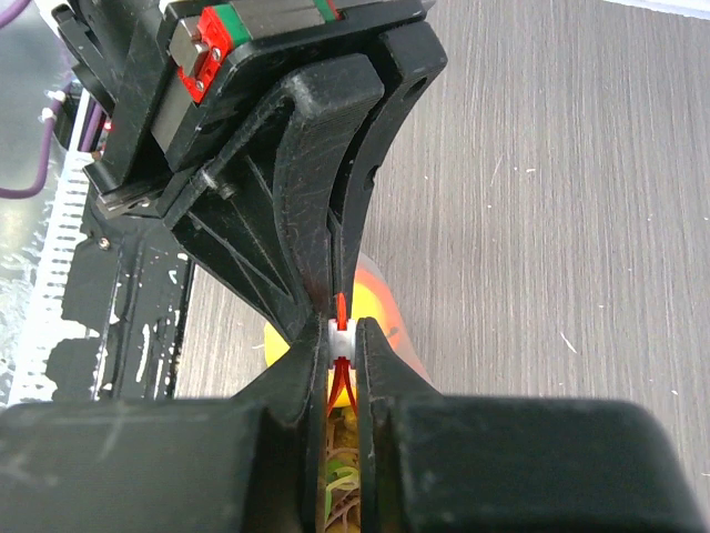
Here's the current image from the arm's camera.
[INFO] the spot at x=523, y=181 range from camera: 46.7 centimetres
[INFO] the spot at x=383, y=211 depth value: 44.0 centimetres
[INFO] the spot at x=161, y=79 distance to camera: 9.1 centimetres
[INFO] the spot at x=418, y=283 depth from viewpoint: 43.0 centimetres
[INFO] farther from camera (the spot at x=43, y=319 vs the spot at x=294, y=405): the spot at x=43, y=319
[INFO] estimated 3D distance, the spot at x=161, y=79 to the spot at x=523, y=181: 44.3 centimetres
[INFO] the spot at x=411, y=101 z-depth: 11.6 centimetres
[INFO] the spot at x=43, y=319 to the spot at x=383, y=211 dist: 32.5 centimetres
